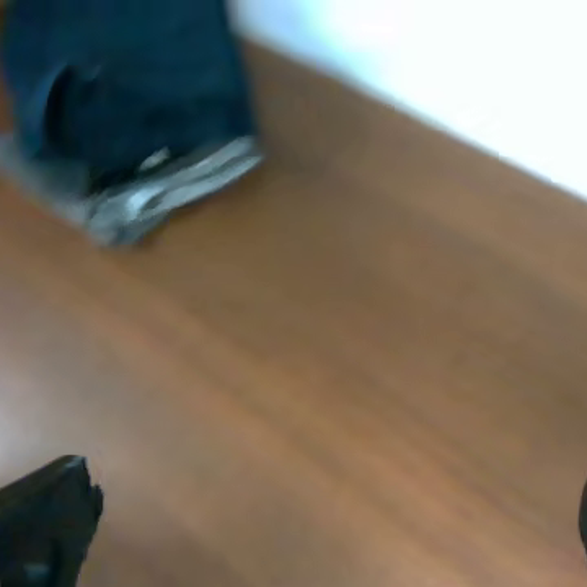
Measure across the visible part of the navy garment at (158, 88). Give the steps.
Real span ≈ 25.2 cm
Endpoints: (10, 88), (247, 88)
Apparent span = 247 - 10 = 237 px
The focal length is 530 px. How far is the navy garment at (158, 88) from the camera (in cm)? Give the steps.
Depth = focal length · real span / apparent span = 530 · 25.2 / 237 = 56.4 cm
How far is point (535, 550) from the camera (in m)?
0.484
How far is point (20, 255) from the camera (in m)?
0.641
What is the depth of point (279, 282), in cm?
62.2
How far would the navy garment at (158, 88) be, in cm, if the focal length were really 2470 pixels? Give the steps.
Depth = focal length · real span / apparent span = 2470 · 25.2 / 237 = 262.6 cm
